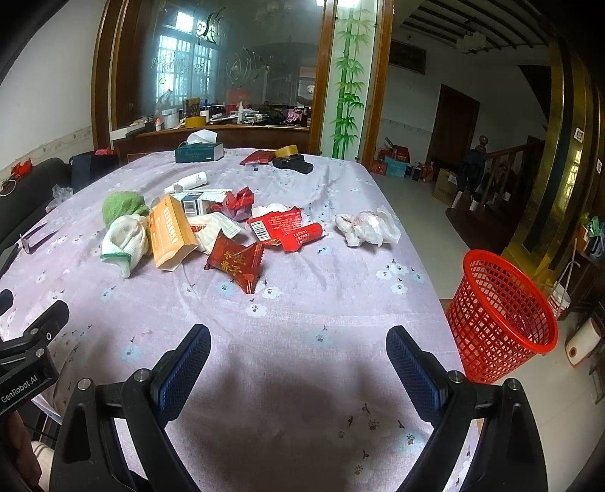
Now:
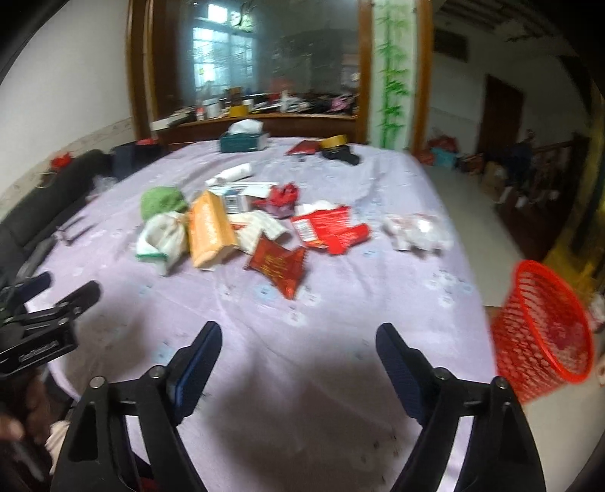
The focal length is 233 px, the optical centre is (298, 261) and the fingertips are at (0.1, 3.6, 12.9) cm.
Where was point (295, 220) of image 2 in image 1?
[250, 221]
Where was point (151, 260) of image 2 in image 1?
[115, 260]
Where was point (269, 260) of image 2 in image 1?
[228, 256]
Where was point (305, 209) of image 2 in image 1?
[260, 211]
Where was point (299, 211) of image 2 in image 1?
[254, 214]
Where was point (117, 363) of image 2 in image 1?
[85, 363]
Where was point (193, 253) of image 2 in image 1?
[155, 254]
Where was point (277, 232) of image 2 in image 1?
[234, 232]
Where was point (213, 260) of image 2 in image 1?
[175, 259]
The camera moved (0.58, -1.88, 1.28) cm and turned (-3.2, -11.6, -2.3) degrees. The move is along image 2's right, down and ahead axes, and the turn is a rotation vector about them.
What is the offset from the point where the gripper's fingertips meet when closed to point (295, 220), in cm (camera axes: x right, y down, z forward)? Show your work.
Same point in image 1: (250, 221)
Lens distortion: small
Without the rotation = (250, 221) rotated by (3.2, 11.6, 2.3) degrees = (299, 207)
Parallax in y = 207 - 220 = -13 px
Pixels from centre = 207 - 261 = -54 px
Depth = (focal length · move down - pixels from centre · move ahead) / parallax = (233 · (-1.88) - (-54) · 1.28) / (-13) = (-438.04 - (-69.12)) / (-13) = -368.92 / (-13) = 28.4 cm
Right of the camera = (x - centre x) · depth / focal length = (295 - 298) · 28.4 / 233 = -0.4 cm
Down from the camera = (y - centre y) · depth / focal length = (220 - 261) · 28.4 / 233 = -5.0 cm
From the fingertips = (right, down, depth) - fingertips = (-0.4, -5.0, 28.4) - (0.1, 3.6, 12.9) = (-0.5, -8.6, 15.5) cm
If I closed now, would that point be between the fingertips? no
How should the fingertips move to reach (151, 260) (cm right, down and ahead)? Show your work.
Same point in image 1: (115, 260)
Lens distortion: too large to triangulate
Depth ≈ 22.1 cm
Right of the camera ≈ -16.3 cm
Down from the camera ≈ -0.1 cm
From the fingertips = (right, down, depth) - fingertips = (-16.3, -0.1, 22.1) - (0.1, 3.6, 12.9) = (-16.4, -3.7, 9.2) cm
If I closed now, would that point be between the fingertips? no
